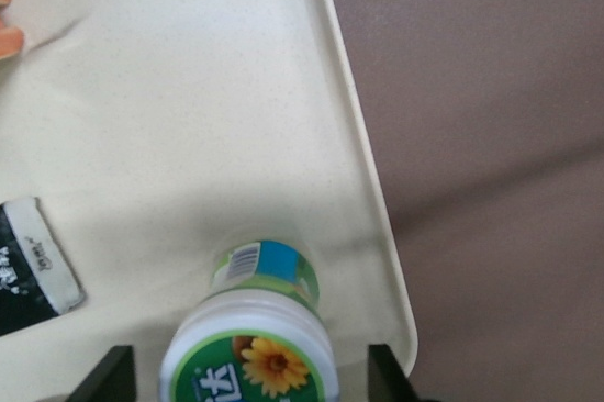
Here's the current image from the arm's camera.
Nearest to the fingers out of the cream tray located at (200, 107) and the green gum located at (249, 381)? The green gum
